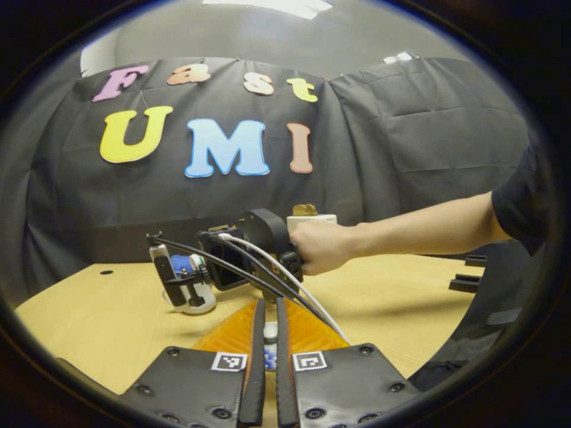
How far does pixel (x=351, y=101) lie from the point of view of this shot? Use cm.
Around 104.1cm.
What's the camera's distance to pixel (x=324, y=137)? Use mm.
Close to 1087mm.
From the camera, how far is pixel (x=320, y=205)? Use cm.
I'd estimate 105.3cm.
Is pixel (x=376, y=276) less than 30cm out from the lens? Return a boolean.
false
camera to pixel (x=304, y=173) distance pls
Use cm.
About 101.2cm from the camera.
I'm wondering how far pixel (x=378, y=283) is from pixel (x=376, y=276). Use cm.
That's roughly 4.9cm.
